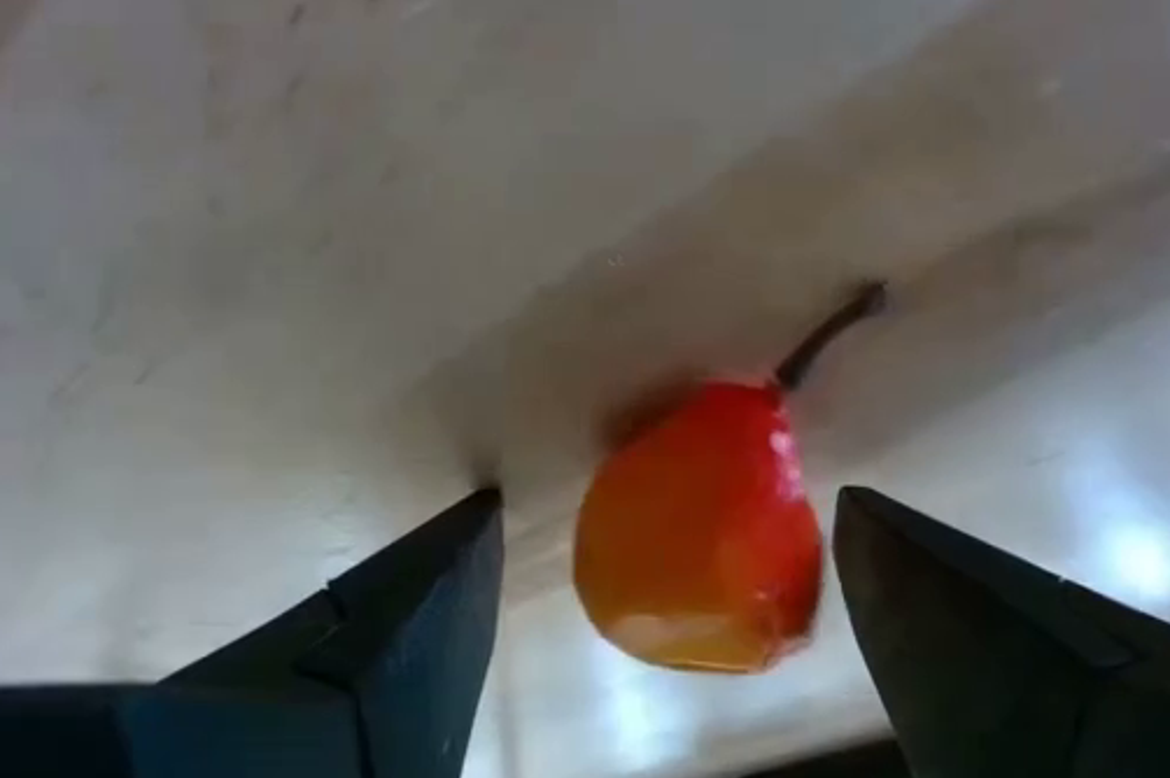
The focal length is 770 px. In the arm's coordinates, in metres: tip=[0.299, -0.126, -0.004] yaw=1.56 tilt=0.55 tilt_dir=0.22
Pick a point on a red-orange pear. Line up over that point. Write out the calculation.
Red-orange pear: at (702, 527)
Spot straight below the gripper: (685, 531)
Offset right in the picture ≈ -0.001 m
Offset up in the picture ≈ 0.020 m
Picture right, in the arm's axes = (cos(yaw), sin(yaw)) = (cos(1.56), sin(1.56)) = (0.011, 1.000)
Picture up, in the arm's axes = (-sin(yaw), cos(yaw)) = (-1.000, 0.011)
Move = offset right × picture right + offset up × picture up = -0.001 × (0.011, 1.000) + 0.020 × (-1.000, 0.011) = (-0.020, -0.001) m
Goal = tip + move = (0.299, -0.126) + (-0.020, -0.001) = (0.279, -0.127) m
Distance to move = √((-0.020)² + (-0.001)²) = 0.02002 m
Lined up before moving (within 0.02 m)? 0.02002 ≥ 0.02, so no
